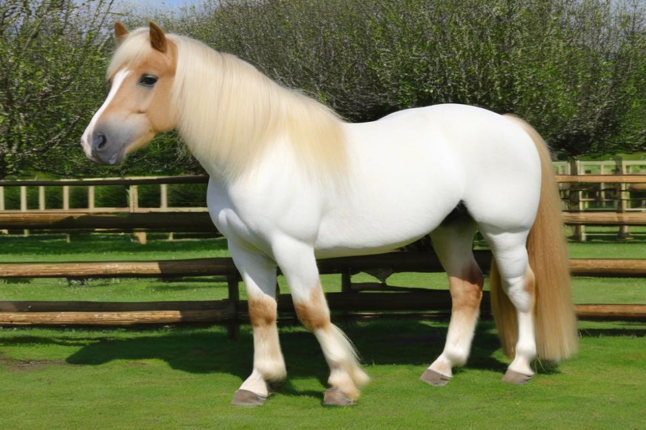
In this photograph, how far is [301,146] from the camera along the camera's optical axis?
423 centimetres

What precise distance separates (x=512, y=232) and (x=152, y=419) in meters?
2.53

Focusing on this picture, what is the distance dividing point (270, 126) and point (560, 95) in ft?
36.9

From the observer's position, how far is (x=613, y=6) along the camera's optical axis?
1814cm

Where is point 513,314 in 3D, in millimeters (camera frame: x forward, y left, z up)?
(5140, -1354, -708)

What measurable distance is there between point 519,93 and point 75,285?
8562mm

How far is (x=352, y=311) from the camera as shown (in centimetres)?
684

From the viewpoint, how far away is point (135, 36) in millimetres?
4123

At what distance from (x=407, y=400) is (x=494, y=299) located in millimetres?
1211

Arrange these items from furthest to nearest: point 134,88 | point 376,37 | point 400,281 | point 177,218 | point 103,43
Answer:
point 376,37 → point 400,281 → point 103,43 → point 177,218 → point 134,88

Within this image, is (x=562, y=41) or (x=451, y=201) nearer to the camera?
(x=451, y=201)

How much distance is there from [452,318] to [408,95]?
969cm

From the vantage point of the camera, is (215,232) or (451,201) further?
(215,232)

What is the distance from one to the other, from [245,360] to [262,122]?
2152mm

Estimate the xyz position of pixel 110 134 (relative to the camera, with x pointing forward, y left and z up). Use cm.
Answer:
(399, 118, 45)

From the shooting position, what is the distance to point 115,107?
13.3ft

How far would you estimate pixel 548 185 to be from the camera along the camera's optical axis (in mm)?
5064

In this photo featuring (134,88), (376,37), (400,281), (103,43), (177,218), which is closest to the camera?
(134,88)

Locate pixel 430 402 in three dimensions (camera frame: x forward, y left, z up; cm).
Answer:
(433, -65, -113)

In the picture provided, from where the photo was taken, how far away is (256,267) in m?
4.42

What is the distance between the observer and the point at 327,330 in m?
4.29

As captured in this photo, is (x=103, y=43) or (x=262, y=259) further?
(x=103, y=43)

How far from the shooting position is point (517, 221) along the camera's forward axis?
15.4 feet
